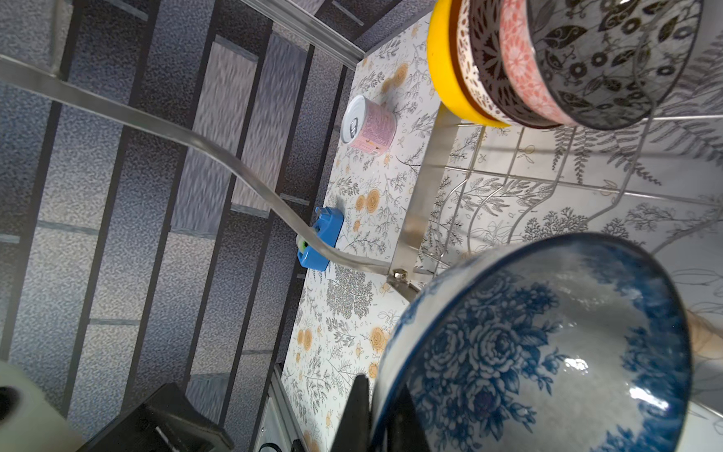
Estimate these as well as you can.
Of the surface at 651,393 and the surface at 247,290, is the latter farther from the camera? Answer yes or no. yes
Check whether the distance from the camera to the surface at 535,432 exceeds 20cm. Answer yes or no. no
How far from the camera would you say the surface at 659,180 is? Report lengths in cm. 16.9cm
What distance separates the surface at 362,42 from the camera? Report lengths in cm. 63.1cm
